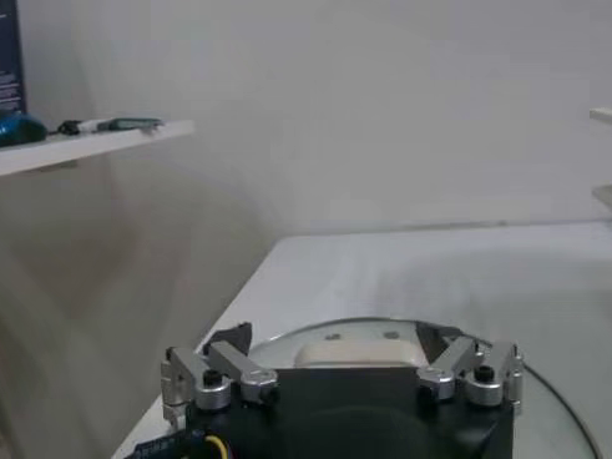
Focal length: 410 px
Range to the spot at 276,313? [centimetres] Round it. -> 46 cm
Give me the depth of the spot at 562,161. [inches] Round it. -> 23 in
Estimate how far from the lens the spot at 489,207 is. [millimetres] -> 635 mm
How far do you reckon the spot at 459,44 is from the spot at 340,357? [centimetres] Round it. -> 49 cm
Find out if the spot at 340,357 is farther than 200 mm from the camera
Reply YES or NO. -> YES
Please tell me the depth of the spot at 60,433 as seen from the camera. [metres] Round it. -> 1.04 m
